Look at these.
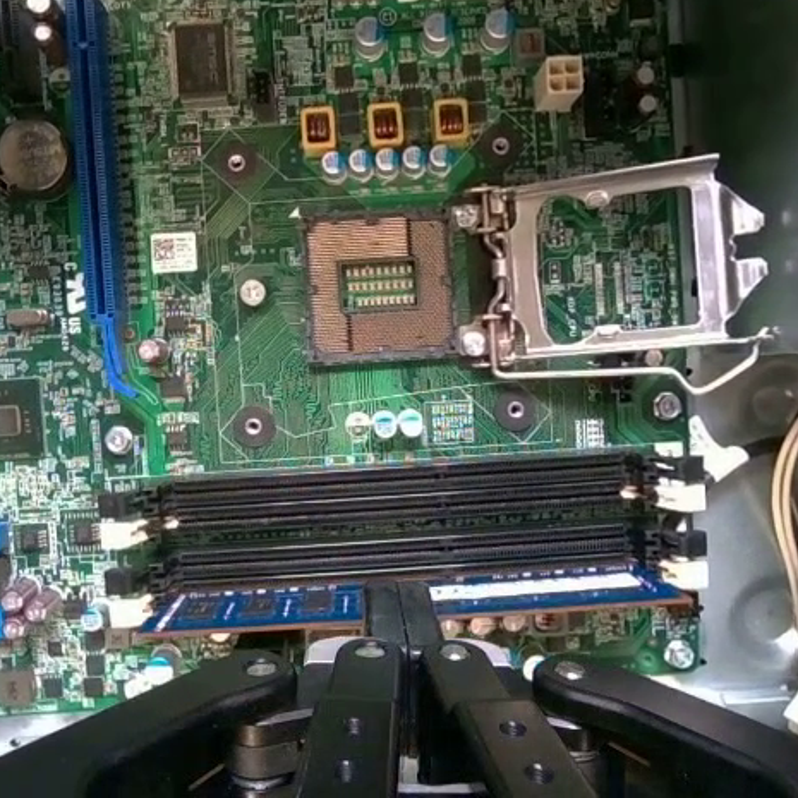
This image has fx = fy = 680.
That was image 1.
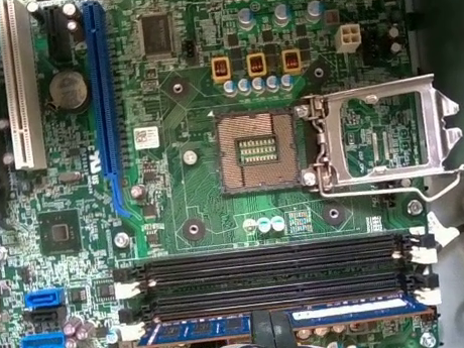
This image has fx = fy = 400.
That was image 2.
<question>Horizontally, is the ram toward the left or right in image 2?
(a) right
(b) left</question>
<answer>a</answer>
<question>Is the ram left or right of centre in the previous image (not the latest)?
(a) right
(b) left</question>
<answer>b</answer>
